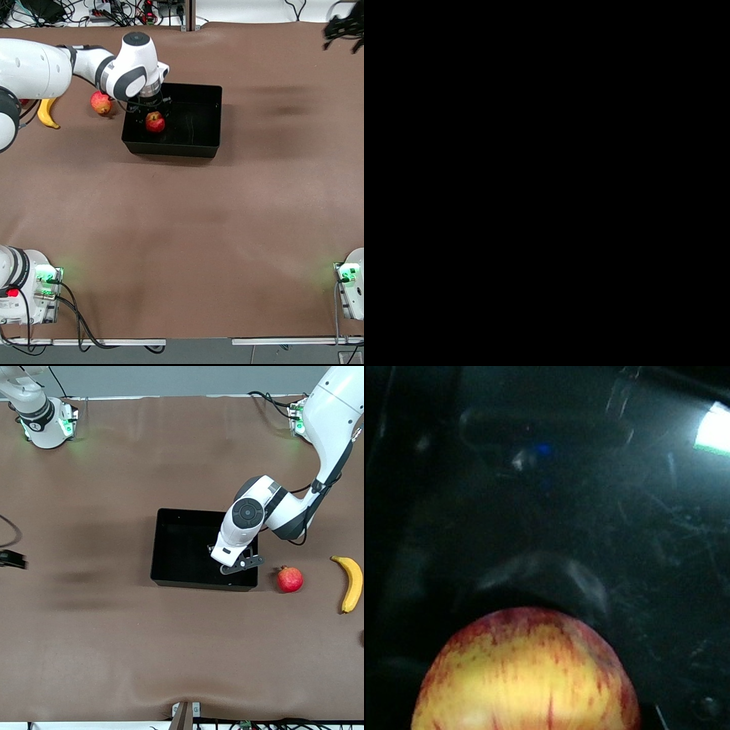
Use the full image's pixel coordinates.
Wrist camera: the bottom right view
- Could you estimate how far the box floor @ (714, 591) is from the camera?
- Around 173 mm.
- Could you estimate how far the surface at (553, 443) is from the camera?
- Around 163 mm.
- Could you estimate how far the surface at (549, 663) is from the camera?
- Around 123 mm.
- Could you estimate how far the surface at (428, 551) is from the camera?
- Around 172 mm.
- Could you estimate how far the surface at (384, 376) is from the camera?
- Around 160 mm.
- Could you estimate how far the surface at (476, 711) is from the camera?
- Around 118 mm.
